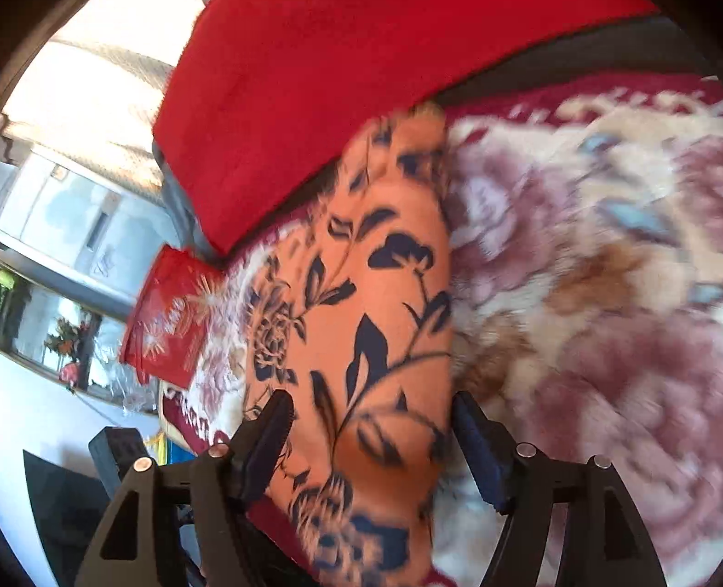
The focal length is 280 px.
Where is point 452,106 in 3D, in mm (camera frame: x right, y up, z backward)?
(100, 212, -256)

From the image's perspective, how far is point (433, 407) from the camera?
0.100 meters

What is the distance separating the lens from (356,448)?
0.102 meters

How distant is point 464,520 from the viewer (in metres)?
0.104

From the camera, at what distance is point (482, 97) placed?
9.09 inches

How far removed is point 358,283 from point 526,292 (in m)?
0.091

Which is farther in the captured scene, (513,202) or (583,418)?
(513,202)

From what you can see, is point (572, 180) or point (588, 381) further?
point (572, 180)

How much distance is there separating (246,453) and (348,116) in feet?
1.465

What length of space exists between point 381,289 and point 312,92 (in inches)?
16.27

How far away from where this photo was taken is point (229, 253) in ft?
2.125

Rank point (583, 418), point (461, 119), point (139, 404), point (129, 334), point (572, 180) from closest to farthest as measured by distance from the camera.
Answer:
point (583, 418) → point (572, 180) → point (461, 119) → point (129, 334) → point (139, 404)

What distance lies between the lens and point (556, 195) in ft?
0.456

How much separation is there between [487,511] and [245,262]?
20.70 inches

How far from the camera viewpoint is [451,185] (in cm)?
20.6

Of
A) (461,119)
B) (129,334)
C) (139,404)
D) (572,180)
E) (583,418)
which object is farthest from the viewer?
(139,404)

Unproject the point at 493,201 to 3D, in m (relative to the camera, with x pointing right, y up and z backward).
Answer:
(0.090, 0.065, -0.172)

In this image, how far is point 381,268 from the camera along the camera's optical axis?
0.416ft

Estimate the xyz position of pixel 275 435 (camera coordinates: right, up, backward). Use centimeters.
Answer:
(-3.2, -5.1, -9.0)

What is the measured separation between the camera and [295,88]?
0.368 meters

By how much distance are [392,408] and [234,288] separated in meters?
0.470

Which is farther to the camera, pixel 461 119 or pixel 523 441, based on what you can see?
pixel 461 119

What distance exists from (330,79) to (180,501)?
486 millimetres
